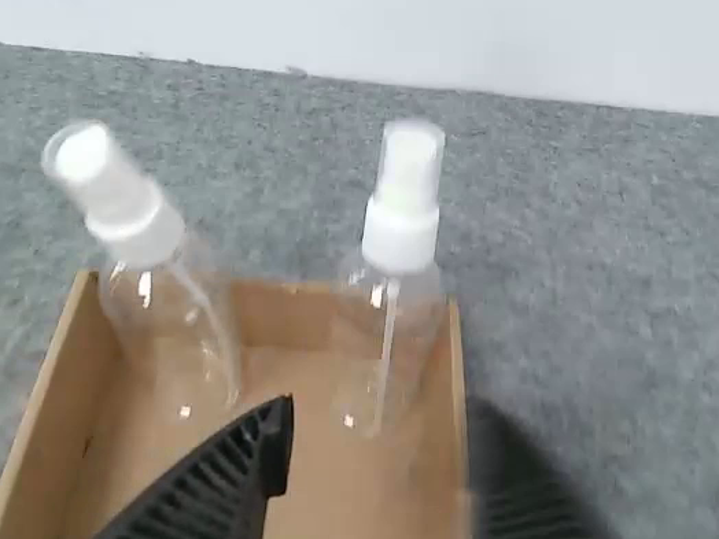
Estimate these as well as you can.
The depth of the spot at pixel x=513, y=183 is 44.0 cm.
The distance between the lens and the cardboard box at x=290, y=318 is 32.2 cm.
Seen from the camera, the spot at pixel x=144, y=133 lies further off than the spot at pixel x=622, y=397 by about 10.8 cm.
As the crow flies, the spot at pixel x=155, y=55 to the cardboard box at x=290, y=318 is 28.4 cm.
